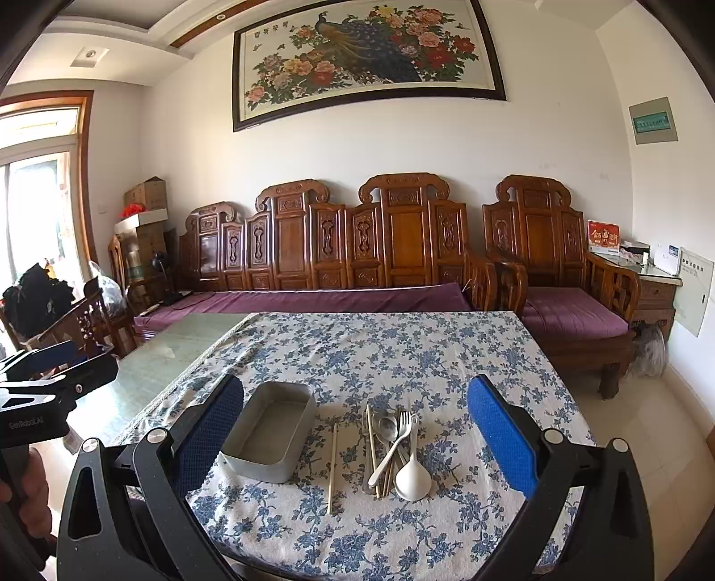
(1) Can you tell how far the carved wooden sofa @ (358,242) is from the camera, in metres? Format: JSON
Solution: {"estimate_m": 1.578}
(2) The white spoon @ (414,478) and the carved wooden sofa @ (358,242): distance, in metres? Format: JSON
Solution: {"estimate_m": 1.386}
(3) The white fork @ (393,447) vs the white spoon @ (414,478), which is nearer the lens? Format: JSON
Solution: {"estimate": "white spoon"}
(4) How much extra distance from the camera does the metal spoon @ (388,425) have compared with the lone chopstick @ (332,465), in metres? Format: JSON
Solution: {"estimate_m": 0.064}
